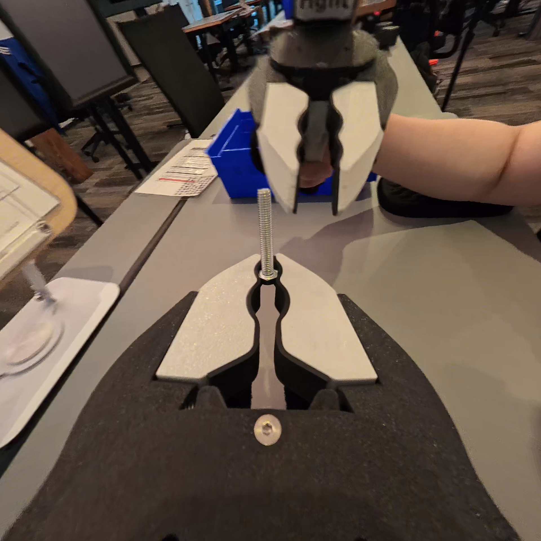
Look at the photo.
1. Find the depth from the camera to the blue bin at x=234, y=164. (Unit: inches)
16.0 in
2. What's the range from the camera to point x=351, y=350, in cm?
7.2 cm
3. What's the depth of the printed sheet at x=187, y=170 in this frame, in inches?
23.4 in
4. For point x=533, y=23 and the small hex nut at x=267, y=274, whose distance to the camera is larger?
point x=533, y=23
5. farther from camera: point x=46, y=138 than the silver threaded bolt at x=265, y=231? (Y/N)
Y
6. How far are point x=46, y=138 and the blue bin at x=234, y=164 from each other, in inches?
112.7 in
